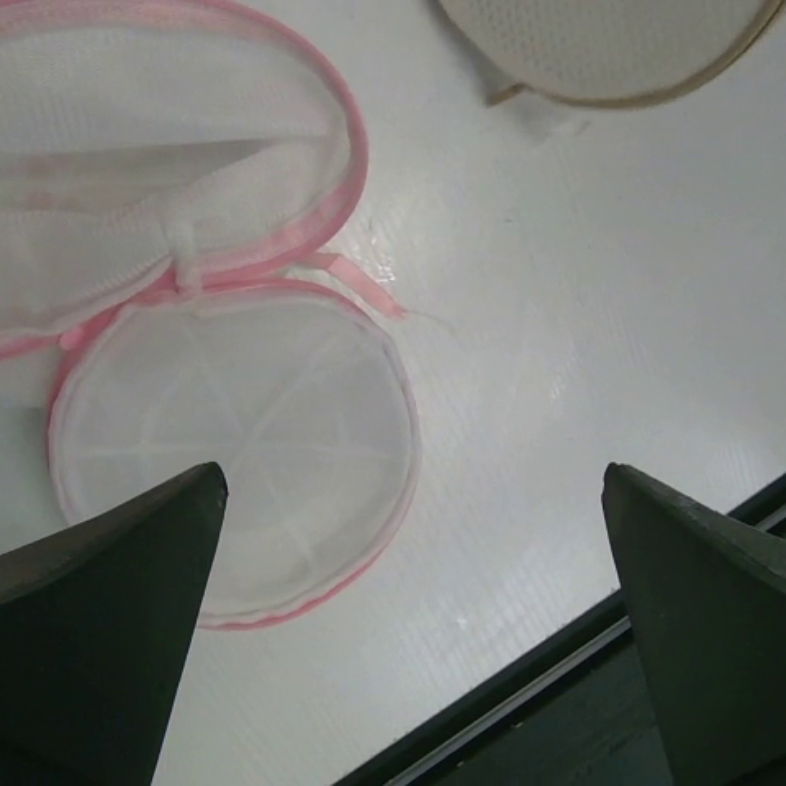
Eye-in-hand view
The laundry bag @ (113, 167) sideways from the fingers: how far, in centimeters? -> Roughly 9.9 centimeters to the left for the laundry bag @ (113, 167).
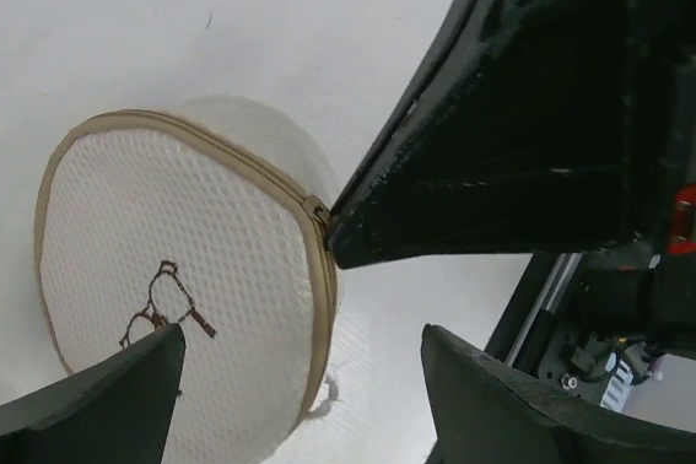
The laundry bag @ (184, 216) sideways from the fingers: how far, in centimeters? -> Roughly 4.1 centimeters to the left for the laundry bag @ (184, 216).
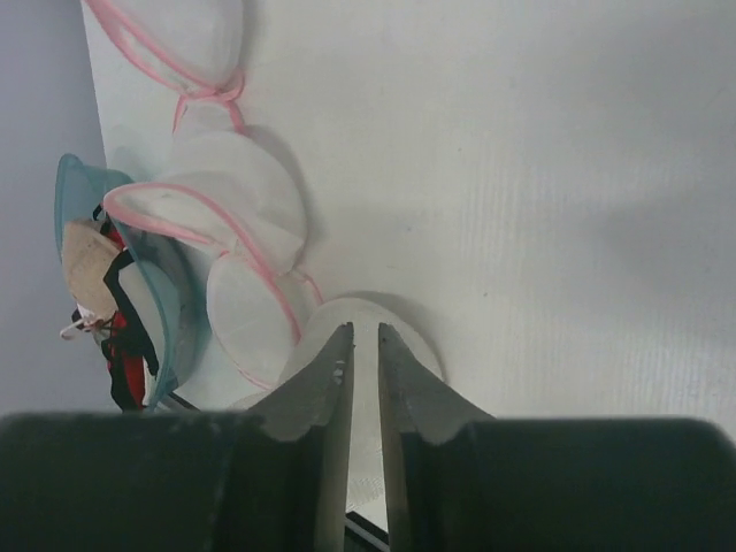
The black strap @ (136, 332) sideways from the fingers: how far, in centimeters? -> Roughly 26.1 centimeters to the left for the black strap @ (136, 332).
